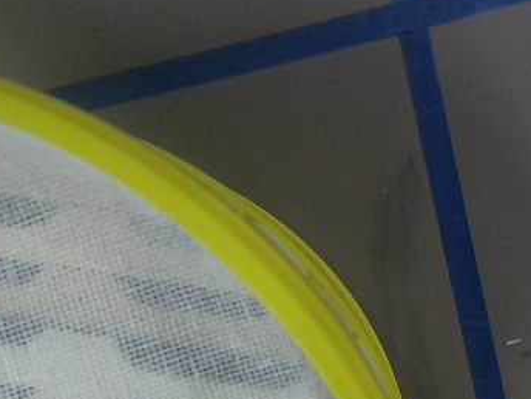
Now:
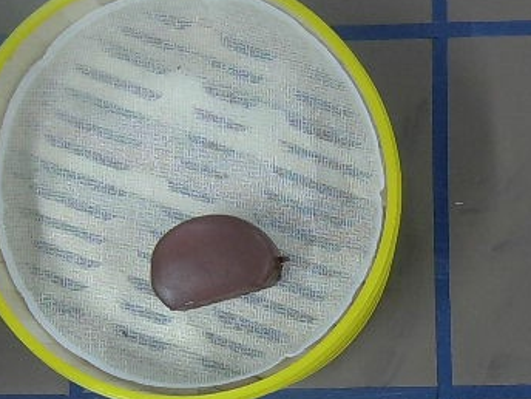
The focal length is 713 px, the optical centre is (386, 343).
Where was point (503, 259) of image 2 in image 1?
out of view
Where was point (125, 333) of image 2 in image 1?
out of view
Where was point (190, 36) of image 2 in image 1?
out of view
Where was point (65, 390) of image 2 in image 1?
out of view
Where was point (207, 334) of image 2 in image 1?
out of view
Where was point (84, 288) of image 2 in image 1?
out of view
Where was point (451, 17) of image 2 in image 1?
out of view
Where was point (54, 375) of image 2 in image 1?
out of view
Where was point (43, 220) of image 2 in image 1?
out of view
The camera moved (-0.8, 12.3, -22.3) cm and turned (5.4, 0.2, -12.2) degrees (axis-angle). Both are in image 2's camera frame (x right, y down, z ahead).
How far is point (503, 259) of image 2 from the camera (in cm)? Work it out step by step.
Match in image 1: out of view, so can't triangulate
Depth ≈ 46.9 cm
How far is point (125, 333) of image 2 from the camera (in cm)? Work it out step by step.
Match in image 1: out of view, so can't triangulate
Depth ≈ 39.2 cm
